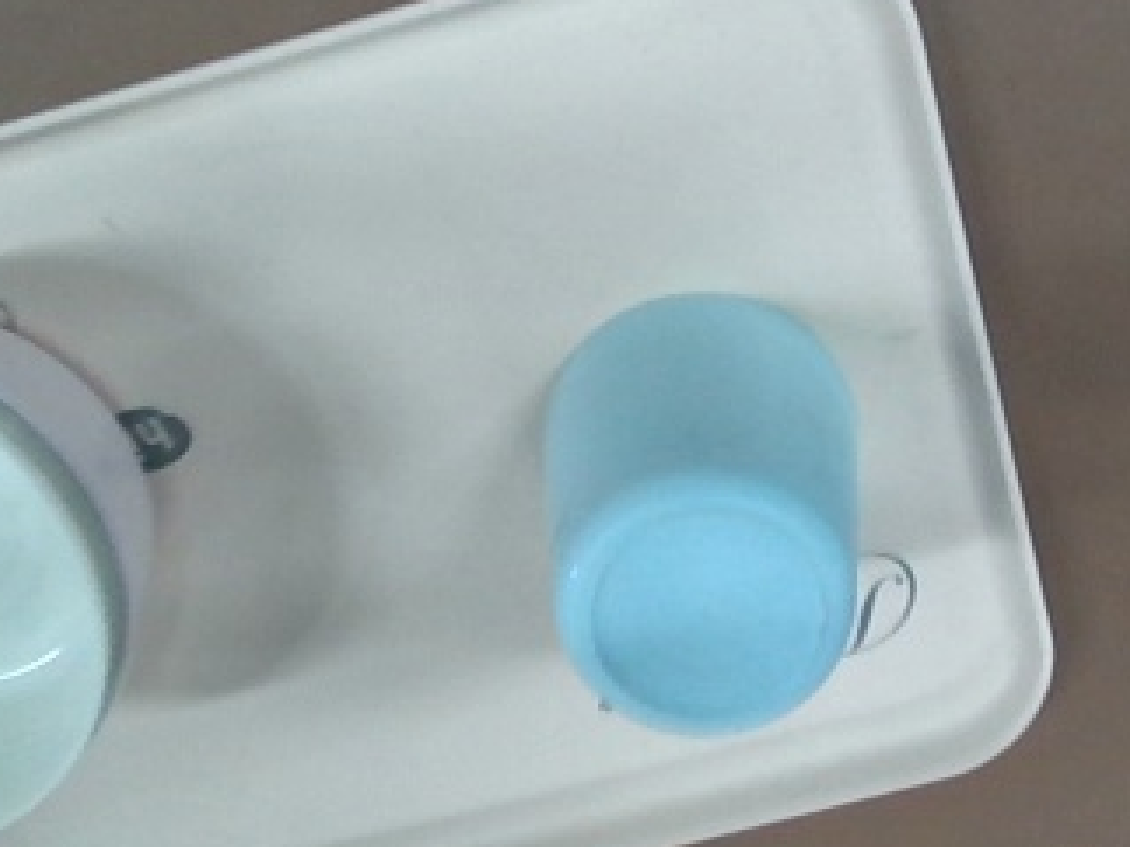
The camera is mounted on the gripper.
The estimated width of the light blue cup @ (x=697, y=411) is 57 millimetres.
